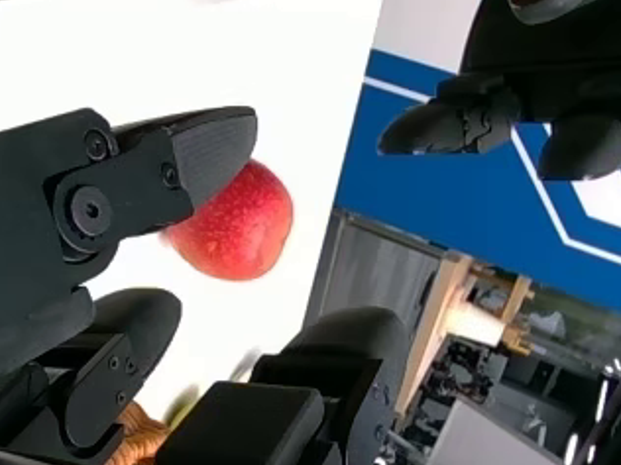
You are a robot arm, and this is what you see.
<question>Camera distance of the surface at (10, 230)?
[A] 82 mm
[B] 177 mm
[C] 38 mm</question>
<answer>A</answer>
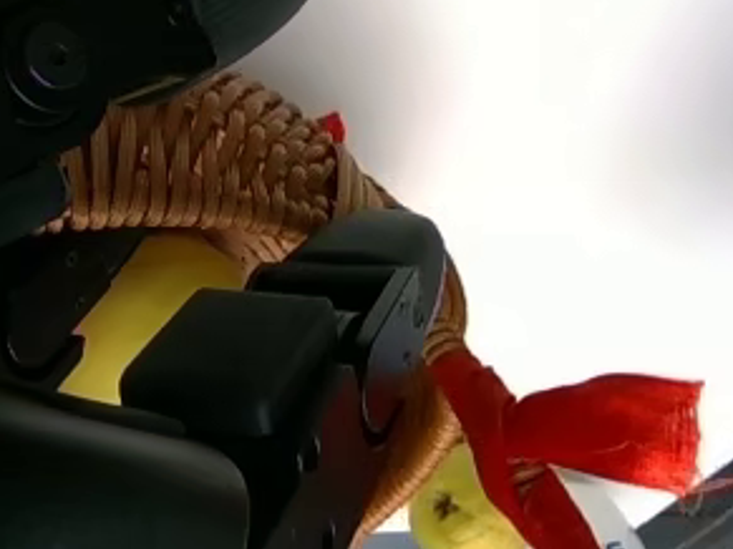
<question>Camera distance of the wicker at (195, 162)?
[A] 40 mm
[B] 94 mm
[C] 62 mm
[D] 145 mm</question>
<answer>D</answer>
